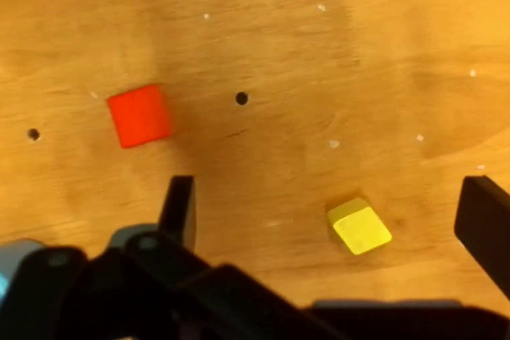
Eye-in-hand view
Width-wise, the yellow cube seen at (363,231) comes in at 3 centimeters.
